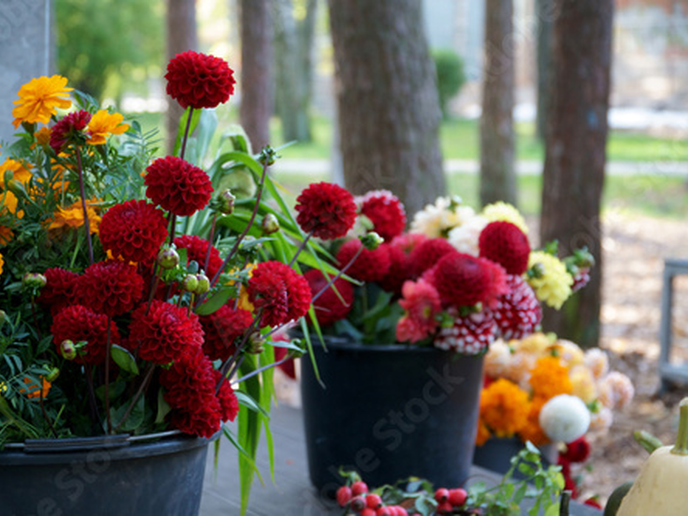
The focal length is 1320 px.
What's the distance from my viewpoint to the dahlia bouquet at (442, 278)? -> 1.95 m
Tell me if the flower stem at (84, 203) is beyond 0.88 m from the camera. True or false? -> True
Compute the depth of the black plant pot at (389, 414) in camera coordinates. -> 1.98 m
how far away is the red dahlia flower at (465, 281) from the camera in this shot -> 1.92 m
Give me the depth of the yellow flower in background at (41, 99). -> 1.59 m
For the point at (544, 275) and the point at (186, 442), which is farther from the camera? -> The point at (544, 275)
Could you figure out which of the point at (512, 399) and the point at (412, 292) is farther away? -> The point at (512, 399)
